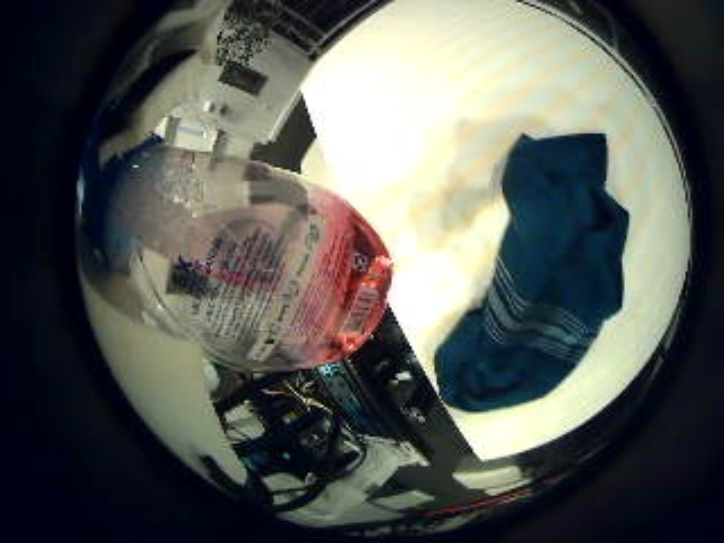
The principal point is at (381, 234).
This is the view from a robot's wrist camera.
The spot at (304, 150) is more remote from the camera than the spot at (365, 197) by 1560 mm.
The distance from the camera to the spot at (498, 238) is 227 mm.
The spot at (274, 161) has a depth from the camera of 2358 mm.
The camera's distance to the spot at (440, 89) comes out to 302 mm.
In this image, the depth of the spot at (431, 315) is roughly 264 mm.
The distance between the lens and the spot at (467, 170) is 263 mm.
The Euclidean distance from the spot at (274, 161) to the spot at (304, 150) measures 893 mm.
